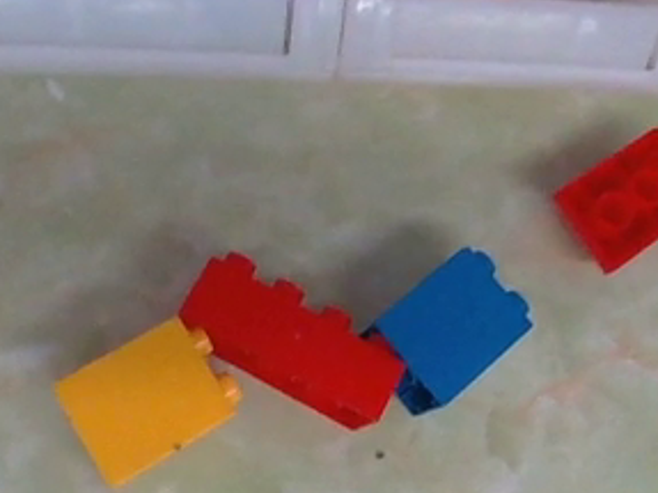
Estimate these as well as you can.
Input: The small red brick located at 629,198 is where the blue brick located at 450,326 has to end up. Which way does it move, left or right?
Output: right
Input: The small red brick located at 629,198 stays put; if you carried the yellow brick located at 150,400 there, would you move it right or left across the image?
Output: right
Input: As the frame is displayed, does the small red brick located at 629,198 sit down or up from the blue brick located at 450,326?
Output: up
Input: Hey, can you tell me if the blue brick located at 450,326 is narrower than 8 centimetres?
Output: yes
